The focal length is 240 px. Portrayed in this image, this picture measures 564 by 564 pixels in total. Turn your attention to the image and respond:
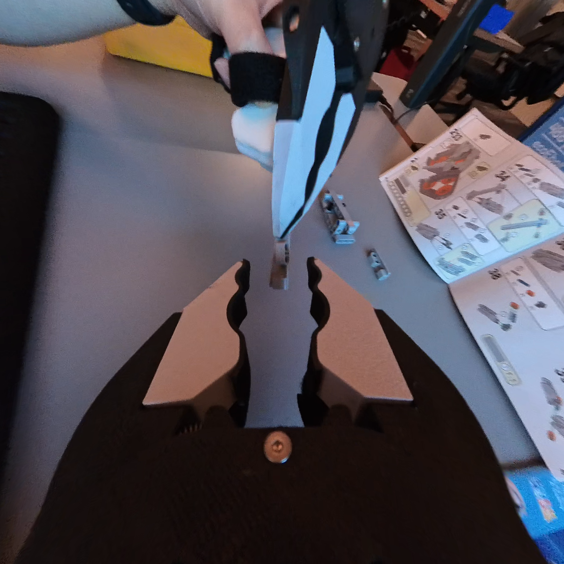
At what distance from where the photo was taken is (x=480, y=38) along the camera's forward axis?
1.51 meters

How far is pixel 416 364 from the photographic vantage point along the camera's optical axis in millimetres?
72

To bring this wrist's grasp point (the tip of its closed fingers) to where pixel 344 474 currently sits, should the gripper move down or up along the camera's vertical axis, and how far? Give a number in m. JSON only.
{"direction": "down", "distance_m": 0.051}

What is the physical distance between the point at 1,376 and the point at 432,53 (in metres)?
0.74

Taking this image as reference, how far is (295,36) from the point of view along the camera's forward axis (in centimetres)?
10.5

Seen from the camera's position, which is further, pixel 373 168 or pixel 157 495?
pixel 373 168

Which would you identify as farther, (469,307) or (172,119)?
(172,119)

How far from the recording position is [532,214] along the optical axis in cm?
21.7

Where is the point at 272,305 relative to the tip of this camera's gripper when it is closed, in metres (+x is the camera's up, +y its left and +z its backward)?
(-0.034, 0.007, -0.054)

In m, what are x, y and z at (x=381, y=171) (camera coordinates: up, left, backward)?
(0.168, -0.152, -0.362)

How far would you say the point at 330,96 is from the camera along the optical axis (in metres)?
0.13

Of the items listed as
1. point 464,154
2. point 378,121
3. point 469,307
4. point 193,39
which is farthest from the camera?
point 378,121

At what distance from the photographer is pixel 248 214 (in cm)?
24.9

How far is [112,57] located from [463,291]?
528 mm

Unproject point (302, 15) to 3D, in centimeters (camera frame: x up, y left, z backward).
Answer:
(11.4, -0.9, -10.1)

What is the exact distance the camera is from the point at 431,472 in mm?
46

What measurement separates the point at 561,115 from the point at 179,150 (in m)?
0.38

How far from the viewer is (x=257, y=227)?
24.5 centimetres

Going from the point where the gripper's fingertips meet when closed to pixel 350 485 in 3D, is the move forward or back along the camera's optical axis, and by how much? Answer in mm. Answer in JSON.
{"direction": "back", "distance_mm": 108}

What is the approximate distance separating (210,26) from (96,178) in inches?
6.30

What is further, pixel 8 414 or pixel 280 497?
pixel 8 414

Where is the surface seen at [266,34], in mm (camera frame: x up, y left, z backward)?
(149, 9, -142)

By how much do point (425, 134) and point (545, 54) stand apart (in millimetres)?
2544

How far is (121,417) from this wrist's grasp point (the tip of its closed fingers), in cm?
11.2

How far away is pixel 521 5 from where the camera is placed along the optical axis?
2993 mm

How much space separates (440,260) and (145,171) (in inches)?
13.03

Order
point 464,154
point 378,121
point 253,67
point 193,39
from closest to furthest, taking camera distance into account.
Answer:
point 253,67 → point 464,154 → point 193,39 → point 378,121
